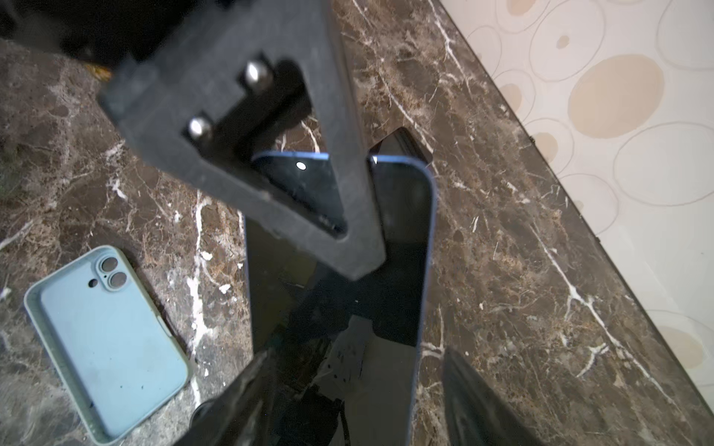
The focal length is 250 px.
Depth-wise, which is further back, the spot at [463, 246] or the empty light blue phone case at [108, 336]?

The spot at [463, 246].

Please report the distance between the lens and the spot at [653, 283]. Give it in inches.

14.7 inches.

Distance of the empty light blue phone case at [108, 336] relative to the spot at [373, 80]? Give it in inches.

17.4 inches.

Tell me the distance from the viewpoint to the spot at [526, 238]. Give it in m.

0.360 meters.

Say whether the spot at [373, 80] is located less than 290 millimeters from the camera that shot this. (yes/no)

No.

